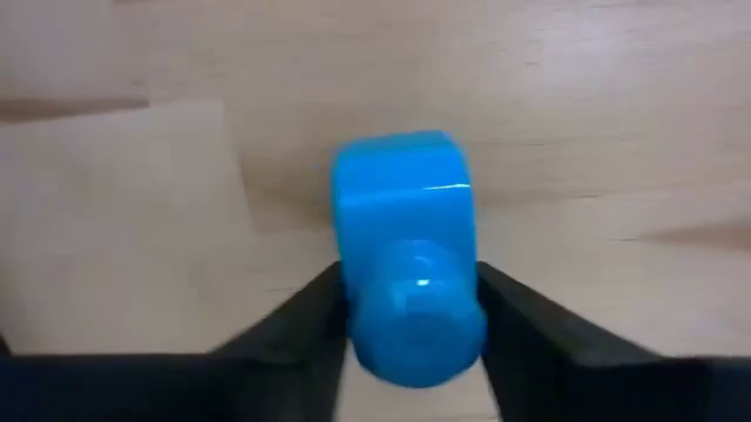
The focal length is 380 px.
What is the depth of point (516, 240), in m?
0.132
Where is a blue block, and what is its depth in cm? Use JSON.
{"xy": [404, 253], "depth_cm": 7.8}
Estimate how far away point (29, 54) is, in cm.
11.1
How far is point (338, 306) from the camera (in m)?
0.082
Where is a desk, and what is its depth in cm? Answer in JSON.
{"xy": [587, 117], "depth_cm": 11.7}
